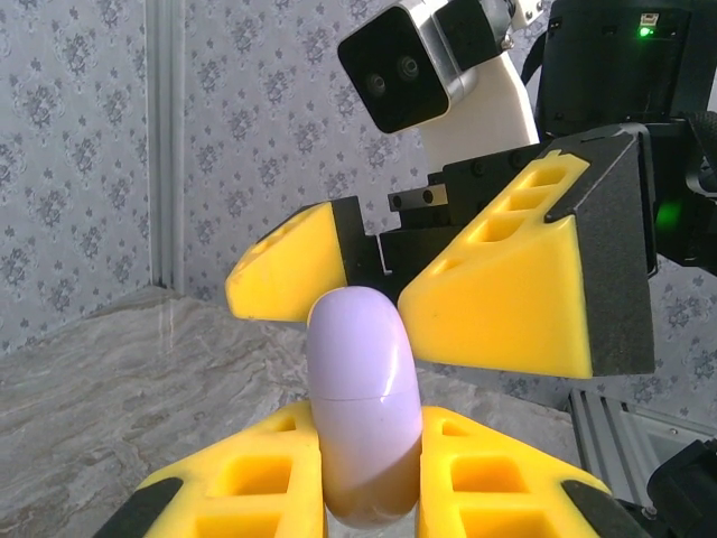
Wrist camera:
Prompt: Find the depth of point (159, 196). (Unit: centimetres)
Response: about 75.7 cm

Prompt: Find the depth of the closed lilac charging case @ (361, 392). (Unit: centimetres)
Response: about 7.4 cm

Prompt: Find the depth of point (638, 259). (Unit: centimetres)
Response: about 10.4 cm

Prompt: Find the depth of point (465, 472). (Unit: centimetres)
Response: about 7.0 cm

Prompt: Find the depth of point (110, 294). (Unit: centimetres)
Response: about 72.0 cm

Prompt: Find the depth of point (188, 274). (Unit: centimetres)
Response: about 82.7 cm

